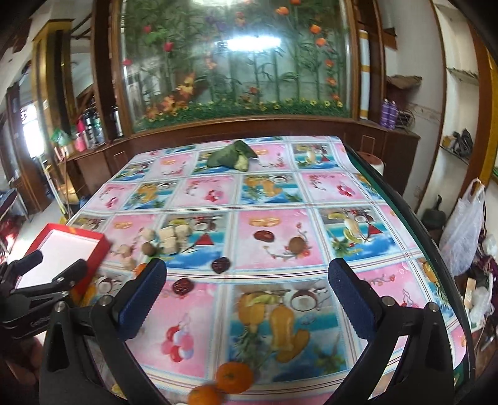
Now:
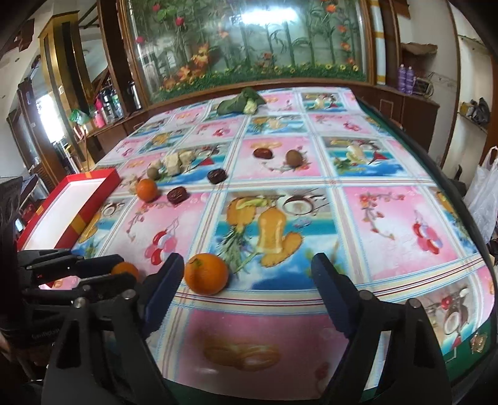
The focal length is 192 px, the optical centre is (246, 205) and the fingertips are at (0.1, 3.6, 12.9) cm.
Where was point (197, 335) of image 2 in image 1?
out of view
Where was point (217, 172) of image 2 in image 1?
[222, 263]
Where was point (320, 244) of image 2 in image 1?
[324, 338]
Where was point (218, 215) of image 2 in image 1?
[230, 313]
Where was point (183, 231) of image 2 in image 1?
[197, 329]
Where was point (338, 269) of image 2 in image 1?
[339, 358]
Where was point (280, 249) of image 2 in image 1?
[292, 347]
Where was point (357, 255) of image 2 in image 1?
[354, 348]
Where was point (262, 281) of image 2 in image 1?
[280, 374]
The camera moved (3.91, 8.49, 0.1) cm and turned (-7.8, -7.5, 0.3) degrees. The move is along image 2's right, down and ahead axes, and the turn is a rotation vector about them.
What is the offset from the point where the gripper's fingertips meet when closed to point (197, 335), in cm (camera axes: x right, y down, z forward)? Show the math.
In image 1: out of view, so can't triangulate
Estimated depth: about 11.5 cm
Right of the camera: about -3.7 cm
Down from the camera: about 9.6 cm
From the fingertips = (right, down, depth) - fingertips = (-3.7, 9.6, 11.5) - (0.1, 3.6, 12.9) = (-3.8, 6.0, -1.4) cm
Between the fingers? no
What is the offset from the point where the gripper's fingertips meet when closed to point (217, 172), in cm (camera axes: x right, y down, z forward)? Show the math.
In image 1: (222, 263)
Lens distortion: small
Corrected for the turn = (222, 263) rotated by (7.8, 7.5, -0.3) degrees = (248, 235)
Disparity in y = 235 - 172 = 63 px
Pixels from centre = 235 - 205 = 30 px
Depth = (focal length * move down - pixels from centre * move ahead) / disparity = (192 * 8.49 - 30 * 0.1) / 63 = (1630.08 - 3) / 63 = 1627.08 / 63 = 25.8 cm
Right of the camera = (x - centre x) * depth / focal length = (217 - 246) * 25.8 / 192 = -3.9 cm
Down from the camera = (y - centre y) * depth / focal length = (172 - 205) * 25.8 / 192 = -4.4 cm
From the fingertips = (right, down, depth) - fingertips = (-3.9, -4.4, 25.8) - (0.1, 3.6, 12.9) = (-4.0, -8.0, 12.9) cm
Between the fingers? no
